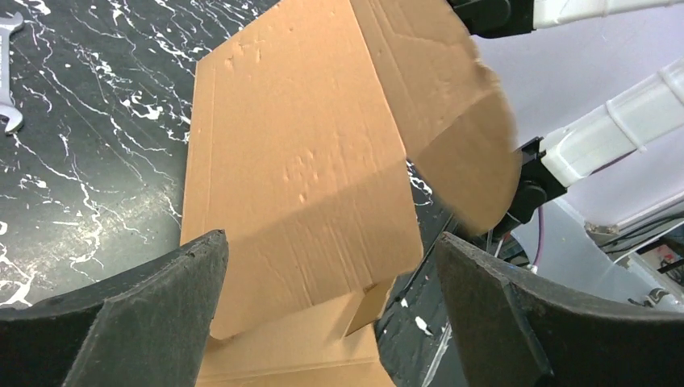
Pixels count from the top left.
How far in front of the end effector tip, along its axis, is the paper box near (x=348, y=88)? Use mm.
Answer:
120 millimeters.
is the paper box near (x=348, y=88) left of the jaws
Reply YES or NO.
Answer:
NO.
